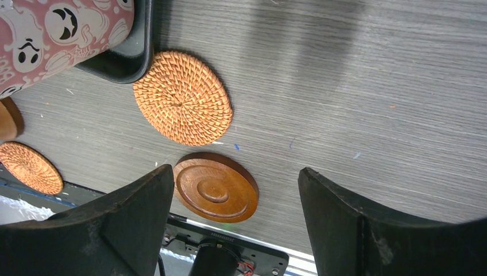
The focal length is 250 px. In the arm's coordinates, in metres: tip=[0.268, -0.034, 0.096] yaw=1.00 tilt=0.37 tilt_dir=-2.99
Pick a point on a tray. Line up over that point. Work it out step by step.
Tray: at (127, 64)
Going straight down, the gripper lands at: (261, 105)
Error right in the image ~ -0.122 m
Error up in the image ~ 0.030 m
Image right, in the arm's axes = (cos(yaw), sin(yaw)) = (cos(1.00), sin(1.00)) = (0.540, 0.841)
Image up, in the arm's axes = (-sin(yaw), cos(yaw)) = (-0.841, 0.540)
Move = error right * image right + error up * image up = -0.122 * (0.540, 0.841) + 0.030 * (-0.841, 0.540) = (-0.091, -0.086) m
Goal = tip + move = (0.268, -0.034) + (-0.091, -0.086) = (0.177, -0.120) m
Length of the move = sqrt((-0.091)**2 + (-0.086)**2) = 0.125 m
Lined up before moving (within 0.02 m)? 0.125 >= 0.02, so no
